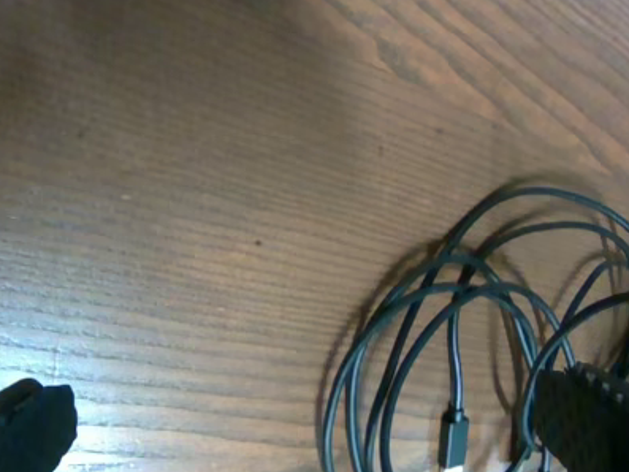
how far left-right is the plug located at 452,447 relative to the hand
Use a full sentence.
The TCP must translate sideways to align with the plug located at 452,447, by 8.3 centimeters right.
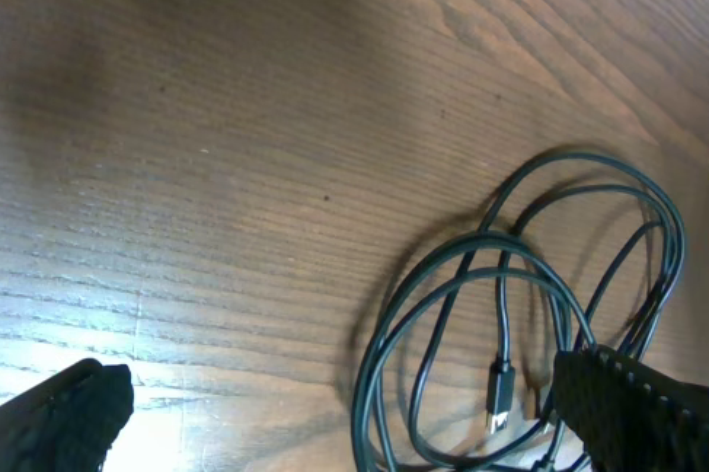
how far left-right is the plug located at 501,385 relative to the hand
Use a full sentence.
The TCP must translate sideways to align with the plug located at 501,385, by 9.5 centimeters right.
